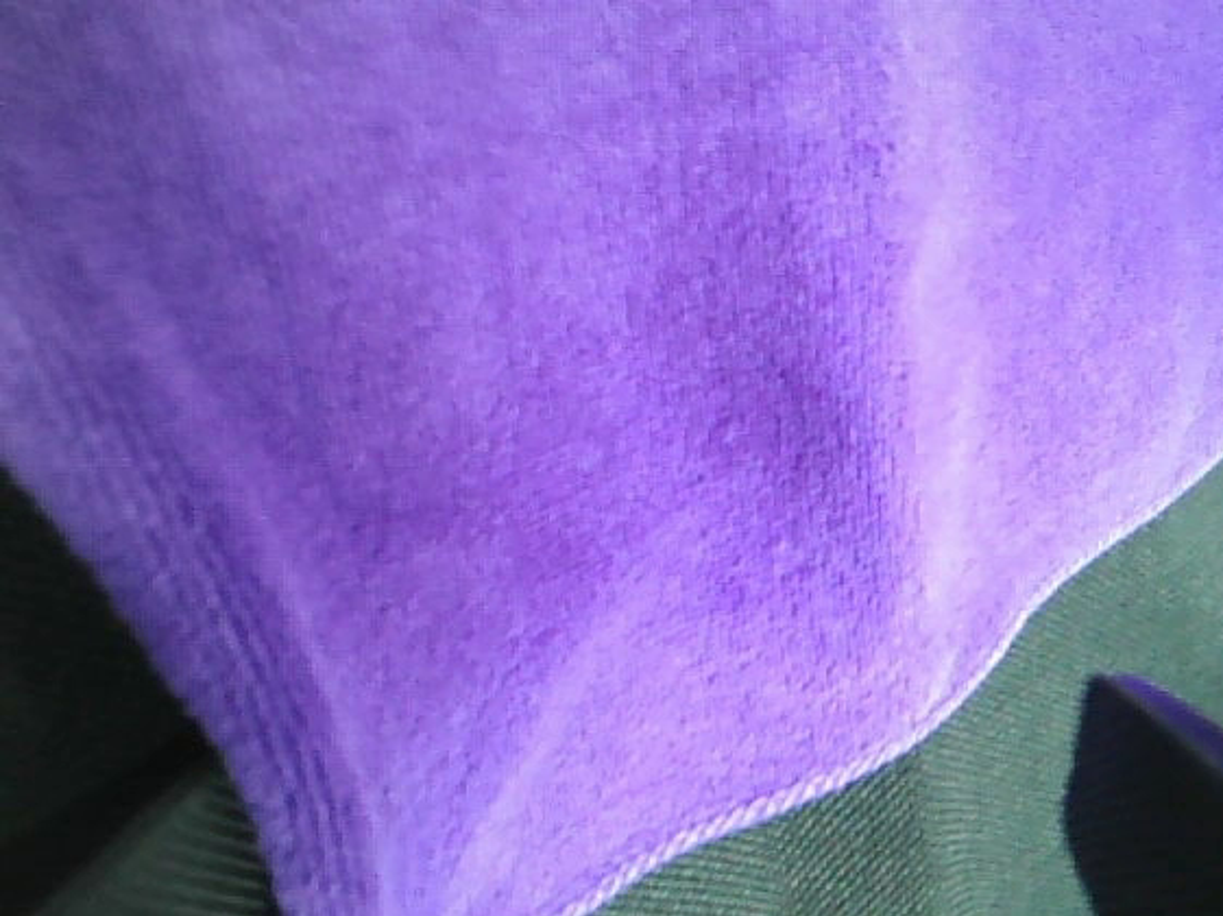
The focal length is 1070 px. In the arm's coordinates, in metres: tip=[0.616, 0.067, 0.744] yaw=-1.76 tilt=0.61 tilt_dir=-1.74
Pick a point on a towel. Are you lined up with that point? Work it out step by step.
Towel: at (570, 415)
Going straight down, the gripper lands at: (619, 695)
Error right in the image ≈ -0.004 m
Error up in the image ≈ 0.036 m
Image right, in the arm's axes = (cos(yaw), sin(yaw)) = (cos(-1.76), sin(-1.76)) = (-0.188, -0.982)
Image up, in the arm's axes = (-sin(yaw), cos(yaw)) = (0.982, -0.188)
Move = error right × image right + error up × image up = -0.004 × (-0.188, -0.982) + 0.036 × (0.982, -0.188) = (0.036, -0.003) m
Goal = tip + move = (0.616, 0.067) + (0.036, -0.003) = (0.652, 0.064) m
Distance to move = √(0.036² + (-0.003)²) = 0.036 m
Lined up (within 0.02 m)? 0.036 ≥ 0.02, so no
